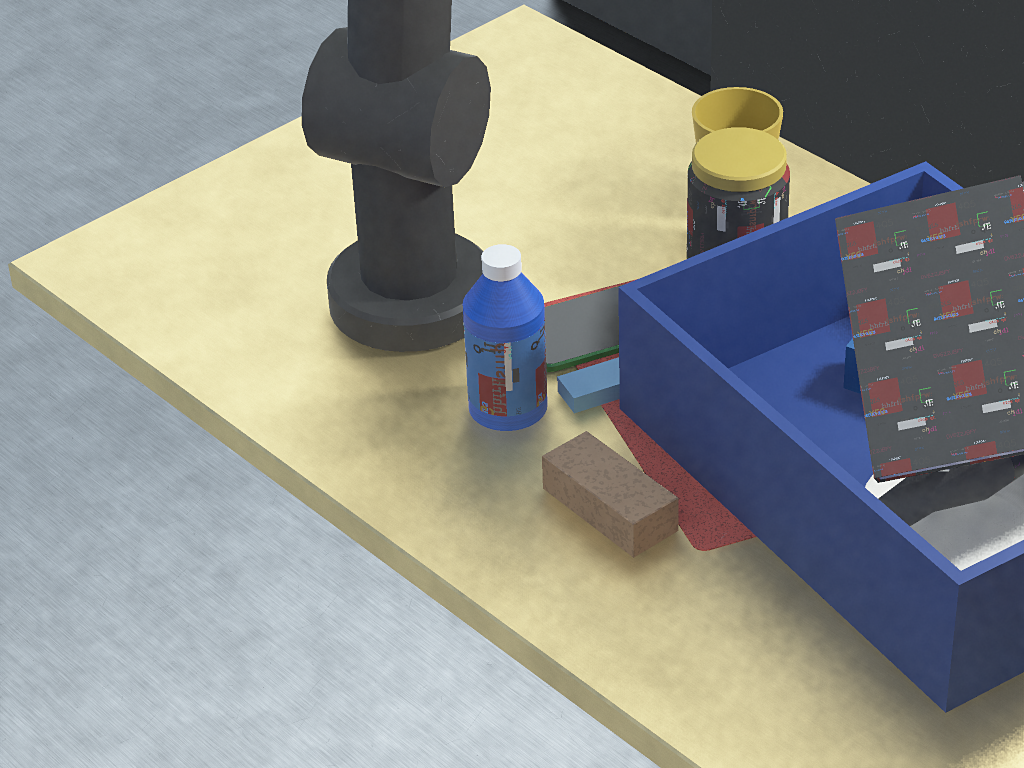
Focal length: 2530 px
The z-distance from the camera to the book @ (939,327) is 1.83 m.
The z-distance from the camera to the box @ (610,493) is 1.88 m.
The z-distance from the camera to the bottle @ (505,344) is 1.94 m.
The z-distance from the camera to the jar @ (734,187) is 2.06 m.
The z-distance from the camera to the spot at (854,337) is 1.85 m.
The z-distance from the camera to the spot at (810,410) is 1.99 m.
